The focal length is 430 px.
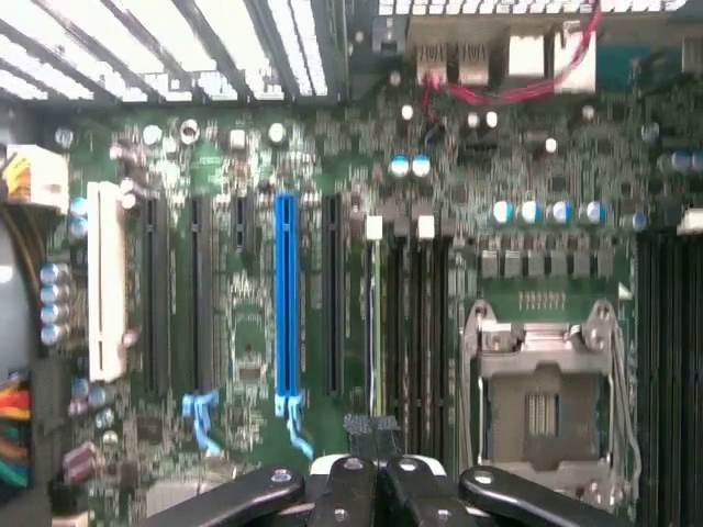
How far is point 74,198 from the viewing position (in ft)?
0.650

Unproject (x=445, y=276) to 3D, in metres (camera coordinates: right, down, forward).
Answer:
(0.043, 0.004, 0.195)

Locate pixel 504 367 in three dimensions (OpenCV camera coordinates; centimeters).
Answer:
(6.8, 4.4, 19.0)

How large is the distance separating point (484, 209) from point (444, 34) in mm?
75

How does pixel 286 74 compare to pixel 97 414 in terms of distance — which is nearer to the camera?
pixel 286 74

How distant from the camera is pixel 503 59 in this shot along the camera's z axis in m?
0.173

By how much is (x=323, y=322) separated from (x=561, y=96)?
0.146 metres

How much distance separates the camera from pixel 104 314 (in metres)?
0.188

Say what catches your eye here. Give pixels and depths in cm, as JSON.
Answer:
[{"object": "empty metal-framed socket", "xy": [538, 400], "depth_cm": 19.5}]

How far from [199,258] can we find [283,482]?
128mm

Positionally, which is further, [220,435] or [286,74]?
[220,435]

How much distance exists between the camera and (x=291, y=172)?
7.79 inches

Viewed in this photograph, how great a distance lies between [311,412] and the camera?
0.199m

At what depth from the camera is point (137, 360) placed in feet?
0.656

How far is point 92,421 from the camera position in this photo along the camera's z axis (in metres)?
0.200

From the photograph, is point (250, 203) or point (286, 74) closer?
point (286, 74)

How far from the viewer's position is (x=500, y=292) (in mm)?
197

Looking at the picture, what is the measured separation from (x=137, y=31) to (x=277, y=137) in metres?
0.071
